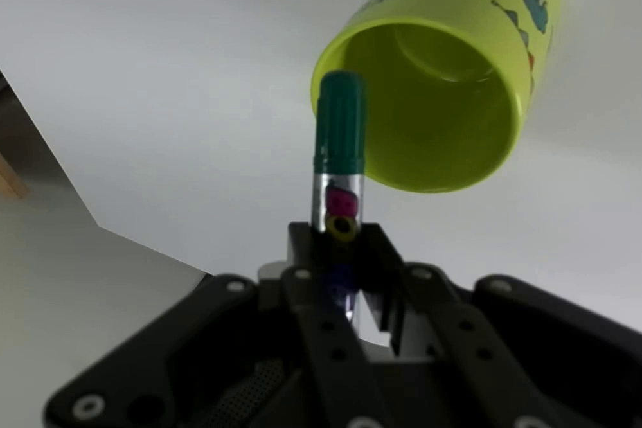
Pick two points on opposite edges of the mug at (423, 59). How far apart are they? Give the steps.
Actual span: about 7.1 cm
Endpoints: (342, 30), (530, 97)
Span in pixels = sqrt((530 - 342)^2 + (97 - 30)^2) = 200 px
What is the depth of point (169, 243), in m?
0.684
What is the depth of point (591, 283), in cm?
32.9
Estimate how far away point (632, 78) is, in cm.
22.7
